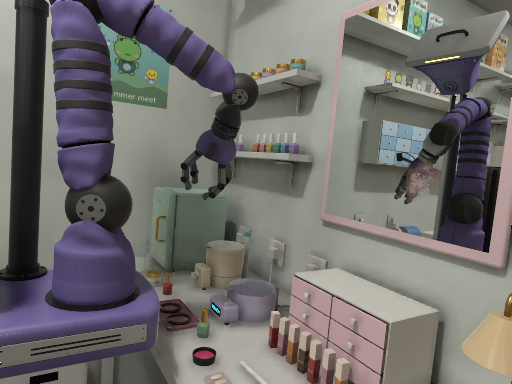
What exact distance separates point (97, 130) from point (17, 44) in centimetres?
26.2

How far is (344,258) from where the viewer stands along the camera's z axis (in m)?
1.005

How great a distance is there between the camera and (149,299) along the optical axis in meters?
0.679

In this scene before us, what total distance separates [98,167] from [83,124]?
0.076 meters

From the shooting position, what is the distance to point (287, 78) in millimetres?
1107

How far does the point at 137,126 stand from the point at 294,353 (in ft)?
3.666

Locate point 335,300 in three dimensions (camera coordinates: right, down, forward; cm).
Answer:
(17.3, 23.6, 78.0)

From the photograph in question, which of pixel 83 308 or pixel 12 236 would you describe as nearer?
pixel 83 308

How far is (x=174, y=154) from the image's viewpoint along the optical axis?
160.2 cm

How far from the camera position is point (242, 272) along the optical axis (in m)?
1.295

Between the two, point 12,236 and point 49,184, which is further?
point 49,184

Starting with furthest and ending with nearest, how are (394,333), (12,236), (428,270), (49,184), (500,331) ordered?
(49,184) > (428,270) > (12,236) > (394,333) > (500,331)

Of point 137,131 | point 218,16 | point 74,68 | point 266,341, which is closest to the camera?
point 74,68

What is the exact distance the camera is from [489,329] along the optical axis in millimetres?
523

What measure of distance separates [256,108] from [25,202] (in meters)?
0.928

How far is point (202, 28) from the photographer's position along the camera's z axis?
5.253 feet

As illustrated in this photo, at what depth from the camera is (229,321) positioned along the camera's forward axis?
3.134ft

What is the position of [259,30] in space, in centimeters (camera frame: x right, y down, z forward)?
(1.4, -64.6, 143.8)

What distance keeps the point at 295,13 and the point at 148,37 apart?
743 mm

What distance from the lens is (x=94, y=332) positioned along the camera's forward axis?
0.587 meters

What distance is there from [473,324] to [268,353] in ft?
1.417

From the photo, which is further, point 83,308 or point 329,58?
point 329,58

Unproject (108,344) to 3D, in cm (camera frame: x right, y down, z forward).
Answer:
(-24.7, 25.5, 60.1)
